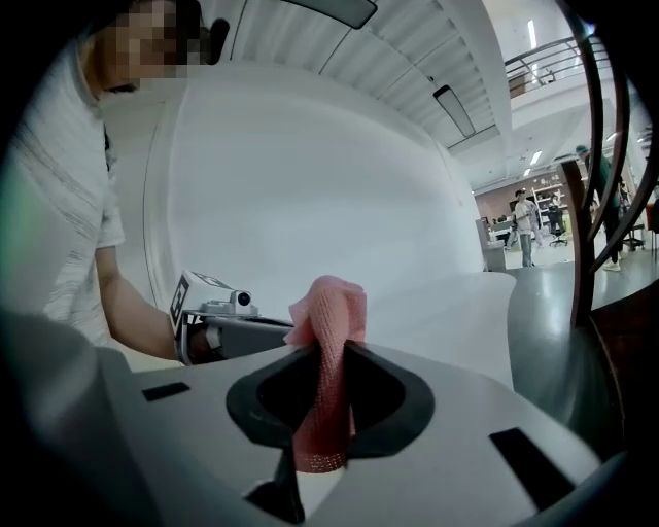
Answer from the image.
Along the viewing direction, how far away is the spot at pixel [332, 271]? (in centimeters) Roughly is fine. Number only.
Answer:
64
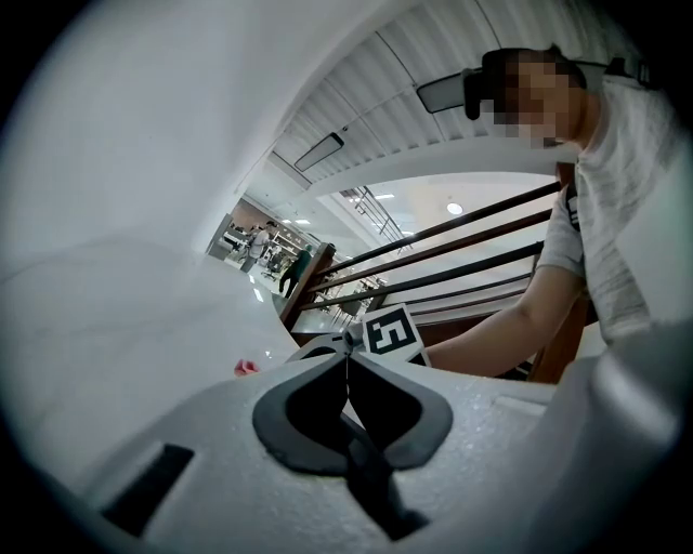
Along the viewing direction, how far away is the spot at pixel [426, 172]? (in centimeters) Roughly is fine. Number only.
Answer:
149
